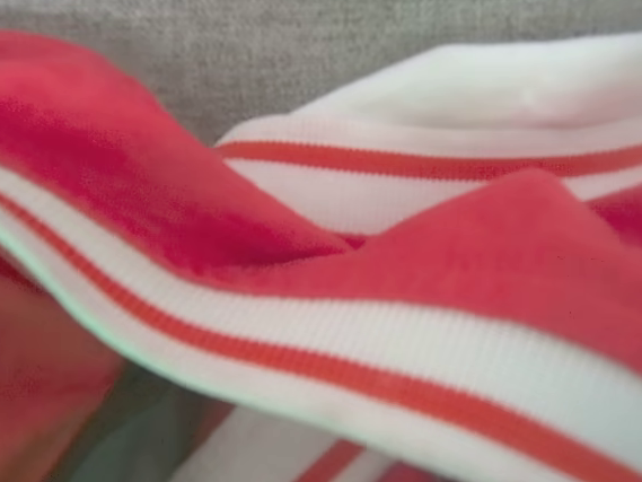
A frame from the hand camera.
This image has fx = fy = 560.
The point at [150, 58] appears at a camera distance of 10 cm.
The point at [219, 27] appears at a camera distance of 9 cm.
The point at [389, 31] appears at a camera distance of 9 cm.
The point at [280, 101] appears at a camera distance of 10 cm.
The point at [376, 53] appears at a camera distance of 9 cm.
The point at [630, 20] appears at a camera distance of 9 cm.
